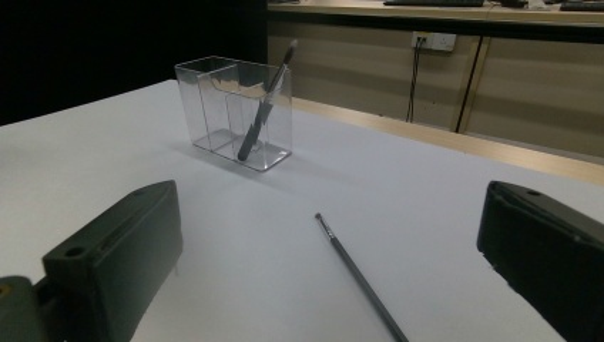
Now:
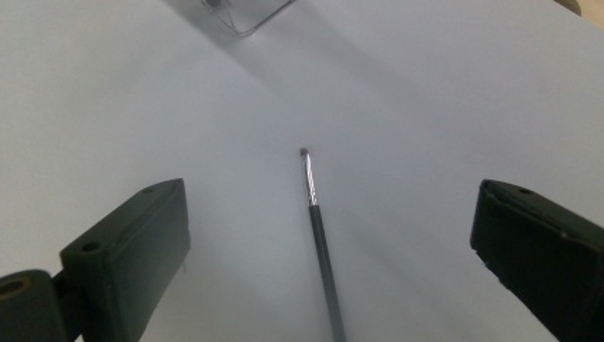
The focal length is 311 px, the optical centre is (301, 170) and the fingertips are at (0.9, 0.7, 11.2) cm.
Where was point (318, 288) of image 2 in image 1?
[350, 284]
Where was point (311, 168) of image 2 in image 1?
[326, 220]
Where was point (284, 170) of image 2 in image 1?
[307, 225]
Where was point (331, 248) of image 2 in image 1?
[353, 259]
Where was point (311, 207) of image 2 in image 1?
[331, 239]
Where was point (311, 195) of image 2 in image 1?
[330, 234]
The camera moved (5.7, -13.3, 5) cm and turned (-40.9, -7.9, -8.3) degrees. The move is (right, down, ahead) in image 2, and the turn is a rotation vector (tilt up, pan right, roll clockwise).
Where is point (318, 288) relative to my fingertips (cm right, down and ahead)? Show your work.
Match in image 1: (350, 284)
Lens distortion: small
Corrected for the turn = (350, 284) rotated by (40.9, 7.9, 8.3) degrees = (396, 62)
Disparity in y = 62 - 288 = -226 px
Pixels from centre = 62 - 170 = -108 px
Depth = (focal length × move down - pixels from centre × move ahead) / disparity = (311 × (-13.3) - (-108) × 5) / (-226) = (-4136.3 - (-540)) / (-226) = -3596.3 / (-226) = 15.9 cm
Right of the camera = (x - centre x) × depth / focal length = (318 - 301) × 15.9 / 311 = 0.9 cm
Down from the camera = (y - centre y) × depth / focal length = (288 - 170) × 15.9 / 311 = 6.0 cm
Offset = (right, down, depth) - fingertips = (0.9, 6.0, 15.9) - (0.9, 0.7, 11.2) = (0.0, 5.3, 4.7) cm
Would closing now pinch that exact spot? no
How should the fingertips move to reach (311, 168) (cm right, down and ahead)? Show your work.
Match in image 1: (326, 220)
Lens distortion: small
Corrected for the turn = (326, 220) rotated by (40.9, 7.9, 8.3) degrees = (389, -16)
Disparity in y = -16 - 168 = -184 px
Pixels from centre = -16 - 170 = -186 px
Depth = (focal length × move down - pixels from centre × move ahead) / disparity = (311 × (-13.3) - (-186) × 5) / (-184) = (-4136.3 - (-930)) / (-184) = -3206.3 / (-184) = 17.4 cm
Right of the camera = (x - centre x) × depth / focal length = (311 - 301) × 17.4 / 311 = 0.6 cm
Down from the camera = (y - centre y) × depth / focal length = (168 - 170) × 17.4 / 311 = -0.1 cm
Offset = (right, down, depth) - fingertips = (0.6, -0.1, 17.4) - (0.9, 0.7, 11.2) = (-0.3, -0.8, 6.2) cm
Would closing now pinch that exact spot? no
